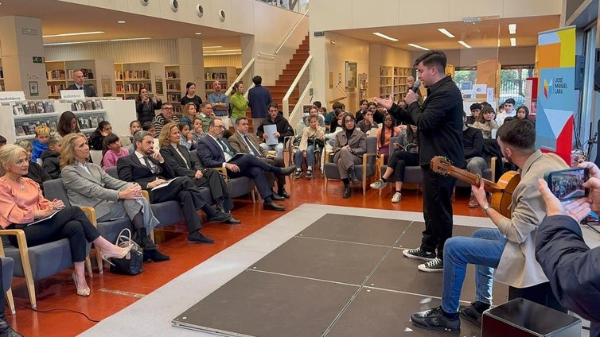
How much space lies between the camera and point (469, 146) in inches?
263

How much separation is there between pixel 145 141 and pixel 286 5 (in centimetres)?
1205

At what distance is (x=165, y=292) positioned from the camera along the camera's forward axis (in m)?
3.84

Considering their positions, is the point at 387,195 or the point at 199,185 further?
the point at 387,195

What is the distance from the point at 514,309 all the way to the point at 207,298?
2167 mm

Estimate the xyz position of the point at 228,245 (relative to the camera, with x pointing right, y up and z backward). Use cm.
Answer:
(-74, -79, -501)

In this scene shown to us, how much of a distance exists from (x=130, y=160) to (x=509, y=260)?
152 inches

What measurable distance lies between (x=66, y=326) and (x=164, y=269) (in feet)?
3.70

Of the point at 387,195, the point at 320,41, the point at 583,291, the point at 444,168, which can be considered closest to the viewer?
the point at 583,291

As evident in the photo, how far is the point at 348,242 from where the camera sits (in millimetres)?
4883

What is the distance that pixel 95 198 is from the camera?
434cm

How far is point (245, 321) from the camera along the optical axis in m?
3.23

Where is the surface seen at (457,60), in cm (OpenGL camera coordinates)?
(715, 491, -2208)

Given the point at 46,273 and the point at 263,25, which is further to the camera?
the point at 263,25

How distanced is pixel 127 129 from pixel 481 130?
6005 millimetres

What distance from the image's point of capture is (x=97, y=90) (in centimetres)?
1299

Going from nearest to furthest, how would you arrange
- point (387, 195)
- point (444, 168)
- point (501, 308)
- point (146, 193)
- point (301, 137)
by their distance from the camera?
point (501, 308) < point (444, 168) < point (146, 193) < point (387, 195) < point (301, 137)

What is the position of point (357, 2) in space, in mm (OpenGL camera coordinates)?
(1463, 4206, -12305)

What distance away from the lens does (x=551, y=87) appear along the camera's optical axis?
5.86 meters

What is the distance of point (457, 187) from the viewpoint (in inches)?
279

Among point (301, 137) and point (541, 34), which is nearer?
point (541, 34)

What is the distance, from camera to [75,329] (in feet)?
10.8

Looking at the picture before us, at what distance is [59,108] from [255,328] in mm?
6384
